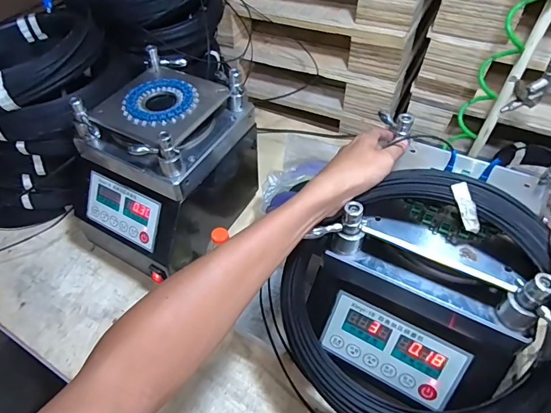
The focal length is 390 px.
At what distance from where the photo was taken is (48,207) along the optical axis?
0.773m

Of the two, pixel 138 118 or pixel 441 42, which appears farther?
pixel 441 42

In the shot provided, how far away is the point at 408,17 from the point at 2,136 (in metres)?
0.824

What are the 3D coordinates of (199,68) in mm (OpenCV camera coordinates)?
(-186, -332, 924)

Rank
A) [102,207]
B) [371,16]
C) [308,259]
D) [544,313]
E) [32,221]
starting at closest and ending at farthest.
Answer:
[544,313], [308,259], [102,207], [32,221], [371,16]

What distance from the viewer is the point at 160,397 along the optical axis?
0.306 metres

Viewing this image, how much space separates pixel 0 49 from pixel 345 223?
32.30 inches

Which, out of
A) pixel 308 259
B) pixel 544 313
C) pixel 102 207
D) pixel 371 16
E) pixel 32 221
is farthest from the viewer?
pixel 371 16

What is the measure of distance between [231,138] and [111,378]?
1.430 ft

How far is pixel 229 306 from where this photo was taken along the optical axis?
1.126 feet

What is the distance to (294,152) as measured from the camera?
0.747m

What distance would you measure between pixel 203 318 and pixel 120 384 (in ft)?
0.263

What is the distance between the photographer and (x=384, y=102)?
1.003m

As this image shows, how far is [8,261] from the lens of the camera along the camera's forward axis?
2.376 ft

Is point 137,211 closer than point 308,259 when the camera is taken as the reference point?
No

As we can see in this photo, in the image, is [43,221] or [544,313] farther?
[43,221]

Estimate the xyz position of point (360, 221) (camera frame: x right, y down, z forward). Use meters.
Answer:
(0.091, 0.016, 0.438)

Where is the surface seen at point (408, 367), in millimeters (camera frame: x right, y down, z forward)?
(153, 187, 476)

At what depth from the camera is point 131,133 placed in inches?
22.68

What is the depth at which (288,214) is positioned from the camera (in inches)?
14.72

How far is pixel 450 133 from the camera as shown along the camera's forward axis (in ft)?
3.162

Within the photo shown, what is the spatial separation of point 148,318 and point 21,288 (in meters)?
0.541

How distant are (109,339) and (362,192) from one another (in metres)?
0.282
